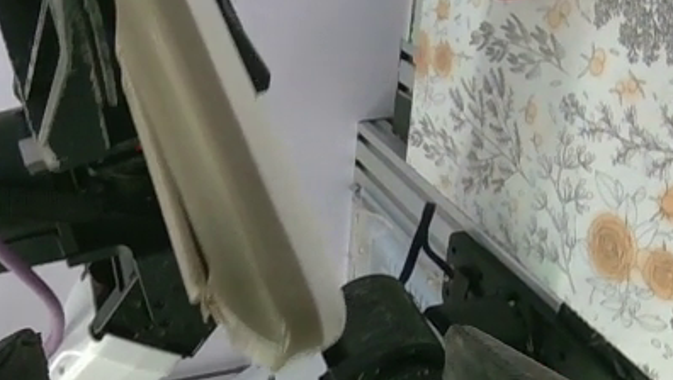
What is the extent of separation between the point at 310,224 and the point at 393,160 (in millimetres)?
565

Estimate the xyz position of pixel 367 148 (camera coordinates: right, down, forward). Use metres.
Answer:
(0.030, -0.041, 0.761)

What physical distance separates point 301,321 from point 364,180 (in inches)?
25.18

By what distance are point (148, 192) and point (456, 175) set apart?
0.327 meters

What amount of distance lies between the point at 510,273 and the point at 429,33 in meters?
0.210

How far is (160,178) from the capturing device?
0.166 metres

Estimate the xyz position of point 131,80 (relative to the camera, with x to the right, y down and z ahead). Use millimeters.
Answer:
(-47, -25, 167)

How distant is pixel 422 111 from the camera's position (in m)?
0.644

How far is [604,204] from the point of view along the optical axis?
0.447 m

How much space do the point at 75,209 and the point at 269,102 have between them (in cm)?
41.7

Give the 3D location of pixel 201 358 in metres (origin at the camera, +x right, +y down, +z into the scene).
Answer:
(-0.144, 0.179, 0.759)

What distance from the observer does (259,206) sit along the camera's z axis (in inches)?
5.54

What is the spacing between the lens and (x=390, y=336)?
45.7cm

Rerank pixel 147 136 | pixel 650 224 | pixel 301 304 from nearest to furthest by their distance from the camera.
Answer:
pixel 301 304 → pixel 147 136 → pixel 650 224

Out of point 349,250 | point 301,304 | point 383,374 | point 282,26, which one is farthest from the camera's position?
point 349,250

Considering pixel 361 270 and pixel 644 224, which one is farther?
pixel 361 270

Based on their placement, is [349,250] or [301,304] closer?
[301,304]

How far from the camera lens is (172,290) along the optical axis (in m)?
0.343

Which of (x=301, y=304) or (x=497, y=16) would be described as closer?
(x=301, y=304)

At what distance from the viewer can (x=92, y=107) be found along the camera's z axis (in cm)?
20.0

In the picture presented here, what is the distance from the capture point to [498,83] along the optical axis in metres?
0.532

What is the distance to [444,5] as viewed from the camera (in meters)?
0.590

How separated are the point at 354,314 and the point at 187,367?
34.4cm
